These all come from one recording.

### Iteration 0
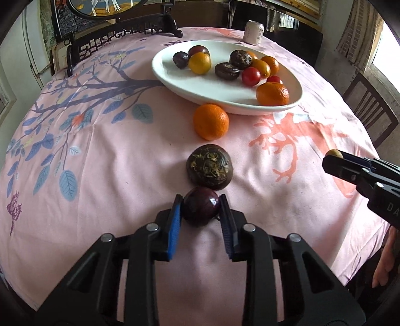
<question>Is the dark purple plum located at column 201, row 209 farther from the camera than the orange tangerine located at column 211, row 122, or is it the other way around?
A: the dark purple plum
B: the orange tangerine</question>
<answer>B</answer>
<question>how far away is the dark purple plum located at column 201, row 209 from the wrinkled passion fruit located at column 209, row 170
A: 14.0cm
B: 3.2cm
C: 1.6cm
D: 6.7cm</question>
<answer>B</answer>

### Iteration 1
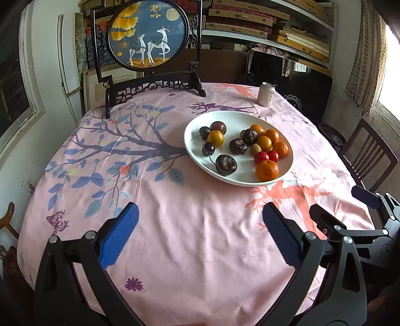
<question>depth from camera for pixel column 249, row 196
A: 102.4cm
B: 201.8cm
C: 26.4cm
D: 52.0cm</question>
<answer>C</answer>
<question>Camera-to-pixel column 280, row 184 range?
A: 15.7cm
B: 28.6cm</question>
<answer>B</answer>
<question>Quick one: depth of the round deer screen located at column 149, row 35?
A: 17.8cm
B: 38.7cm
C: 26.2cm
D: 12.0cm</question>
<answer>B</answer>
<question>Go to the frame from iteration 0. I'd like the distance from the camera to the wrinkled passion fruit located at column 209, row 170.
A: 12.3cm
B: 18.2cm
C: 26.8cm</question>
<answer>A</answer>
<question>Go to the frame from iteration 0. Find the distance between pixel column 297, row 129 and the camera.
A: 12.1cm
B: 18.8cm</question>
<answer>B</answer>
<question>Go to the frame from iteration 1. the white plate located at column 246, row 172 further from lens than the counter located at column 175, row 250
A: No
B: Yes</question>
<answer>B</answer>
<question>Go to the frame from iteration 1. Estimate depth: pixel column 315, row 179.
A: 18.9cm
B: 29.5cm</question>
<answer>B</answer>
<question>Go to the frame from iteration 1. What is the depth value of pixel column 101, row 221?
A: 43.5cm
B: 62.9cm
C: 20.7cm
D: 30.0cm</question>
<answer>C</answer>
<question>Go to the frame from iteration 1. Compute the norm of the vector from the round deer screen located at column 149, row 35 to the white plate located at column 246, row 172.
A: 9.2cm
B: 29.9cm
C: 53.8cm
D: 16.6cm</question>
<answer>C</answer>
